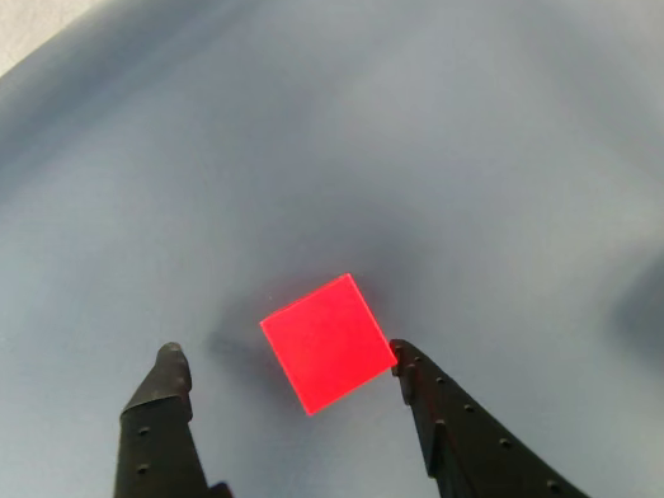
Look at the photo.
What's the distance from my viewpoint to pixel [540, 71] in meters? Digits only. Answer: 0.149
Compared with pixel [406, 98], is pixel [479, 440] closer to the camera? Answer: Yes
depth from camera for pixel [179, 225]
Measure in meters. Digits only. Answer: 0.137
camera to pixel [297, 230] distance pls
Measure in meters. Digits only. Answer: 0.142
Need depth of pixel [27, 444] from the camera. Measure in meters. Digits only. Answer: 0.134
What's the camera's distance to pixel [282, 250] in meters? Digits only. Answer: 0.141
